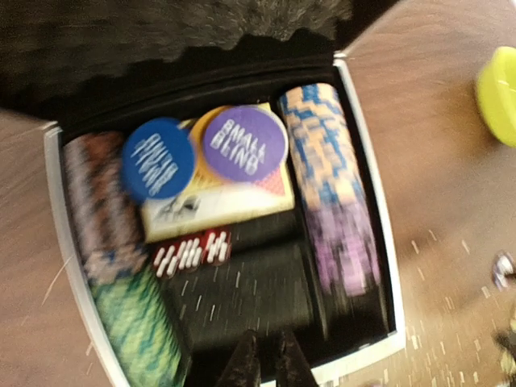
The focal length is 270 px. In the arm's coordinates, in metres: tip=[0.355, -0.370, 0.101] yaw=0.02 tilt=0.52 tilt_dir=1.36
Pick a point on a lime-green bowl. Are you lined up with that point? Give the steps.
Lime-green bowl: at (489, 88)
Where the gripper would land: (251, 288)
Offset right in the picture ≈ 0.228 m
Offset up in the picture ≈ 0.172 m
Picture right, in the arm's axes = (cos(yaw), sin(yaw)) = (cos(0.02), sin(0.02)) = (1.000, 0.020)
Picture up, in the arm's axes = (-sin(yaw), cos(yaw)) = (-0.020, 1.000)
Move = offset right * picture right + offset up * picture up = 0.228 * (1.000, 0.020) + 0.172 * (-0.020, 1.000) = (0.225, 0.177) m
New position = tip + move = (0.355, -0.370) + (0.225, 0.177) = (0.580, -0.193) m
Length of the move = sqrt(0.225^2 + 0.177^2) = 0.286 m
Lined up (within 0.02 m)? 0.286 >= 0.02, so no
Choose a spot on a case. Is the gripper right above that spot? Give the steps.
Case: at (341, 342)
Where the gripper would land: (251, 288)
Offset right in the picture ≈ 0.060 m
Offset up in the picture ≈ -0.038 m
Picture right, in the arm's axes = (cos(yaw), sin(yaw)) = (cos(0.02), sin(0.02)) = (1.000, 0.020)
Picture up, in the arm's axes = (-sin(yaw), cos(yaw)) = (-0.020, 1.000)
Move = offset right * picture right + offset up * picture up = 0.060 * (1.000, 0.020) + (-0.038) * (-0.020, 1.000) = (0.061, -0.037) m
New position = tip + move = (0.355, -0.370) + (0.061, -0.037) = (0.416, -0.407) m
Length of the move = sqrt(0.061^2 + (-0.037)^2) = 0.071 m
Lined up (within 0.02 m)? 0.071 >= 0.02, so no
